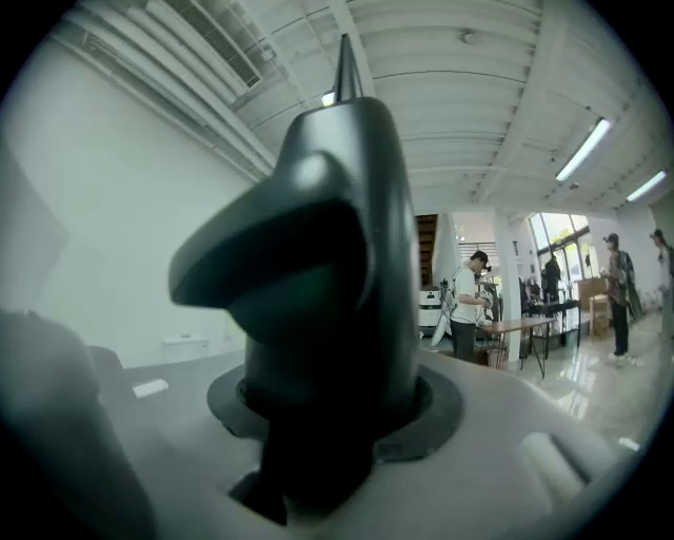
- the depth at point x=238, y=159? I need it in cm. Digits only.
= 149.1
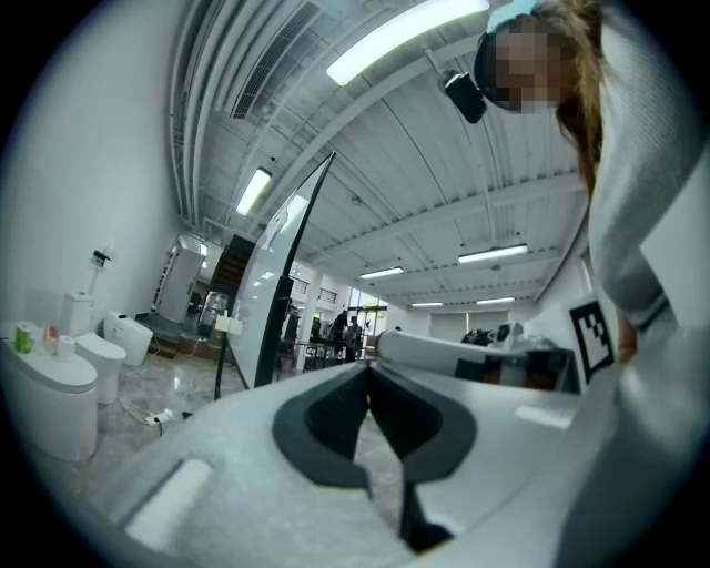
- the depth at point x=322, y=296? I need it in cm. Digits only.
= 437.0
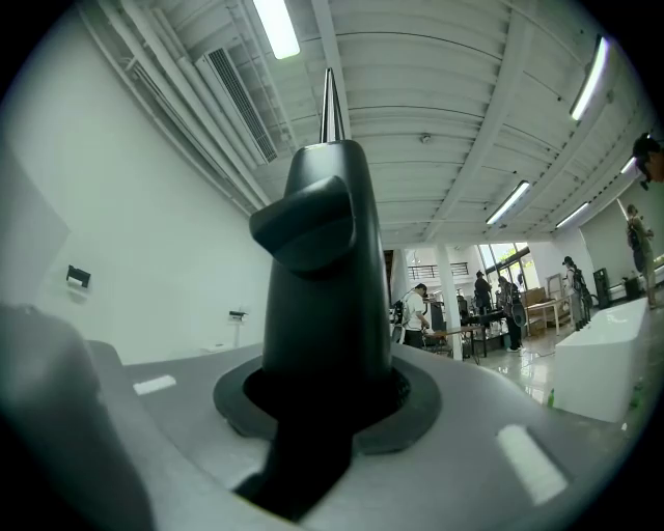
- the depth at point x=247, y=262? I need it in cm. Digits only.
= 216.1
